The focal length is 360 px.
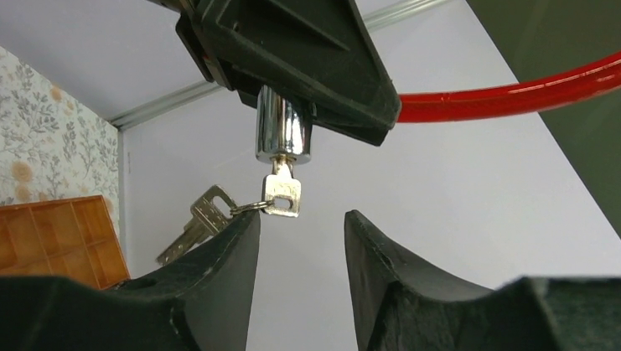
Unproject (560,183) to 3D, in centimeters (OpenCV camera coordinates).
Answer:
(46.3, 1.5, 67.5)

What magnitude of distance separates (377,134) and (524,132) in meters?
0.688

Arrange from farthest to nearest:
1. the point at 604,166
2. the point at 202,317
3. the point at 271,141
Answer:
the point at 604,166 → the point at 271,141 → the point at 202,317

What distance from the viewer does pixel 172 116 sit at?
945 millimetres

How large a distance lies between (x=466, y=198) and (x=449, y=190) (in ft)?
0.109

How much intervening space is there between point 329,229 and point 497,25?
1380mm

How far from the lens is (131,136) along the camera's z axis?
3.128 ft

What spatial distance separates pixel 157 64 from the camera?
2.782 feet

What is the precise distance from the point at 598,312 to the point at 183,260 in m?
0.084

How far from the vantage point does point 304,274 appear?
710 millimetres

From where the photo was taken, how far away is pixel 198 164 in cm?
86.6

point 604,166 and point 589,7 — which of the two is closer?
point 589,7

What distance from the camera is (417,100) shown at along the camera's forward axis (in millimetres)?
150

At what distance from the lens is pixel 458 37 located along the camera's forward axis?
85.1cm

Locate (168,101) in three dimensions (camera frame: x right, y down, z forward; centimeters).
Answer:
(-37.6, -19.4, 94.4)

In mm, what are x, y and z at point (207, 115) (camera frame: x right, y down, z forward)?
(-264, -154, 920)

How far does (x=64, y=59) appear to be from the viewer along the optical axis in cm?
76.6

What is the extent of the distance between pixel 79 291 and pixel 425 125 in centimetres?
80.0

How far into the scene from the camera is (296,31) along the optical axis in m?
0.146

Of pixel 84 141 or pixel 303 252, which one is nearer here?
pixel 303 252

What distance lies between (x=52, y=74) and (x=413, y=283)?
3.067 feet

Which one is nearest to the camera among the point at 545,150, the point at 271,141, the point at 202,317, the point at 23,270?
the point at 202,317

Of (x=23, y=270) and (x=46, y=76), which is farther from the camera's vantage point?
(x=46, y=76)
